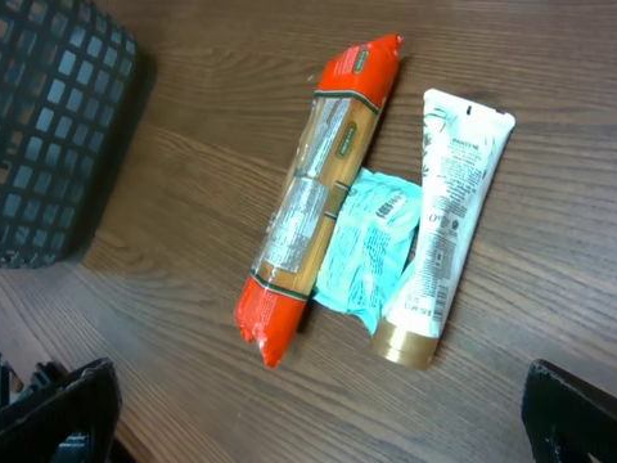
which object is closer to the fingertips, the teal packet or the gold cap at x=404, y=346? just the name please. the gold cap
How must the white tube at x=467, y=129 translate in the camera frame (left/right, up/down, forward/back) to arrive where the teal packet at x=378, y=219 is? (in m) left: 0.063 m / down: 0.068 m / forward: 0.031 m
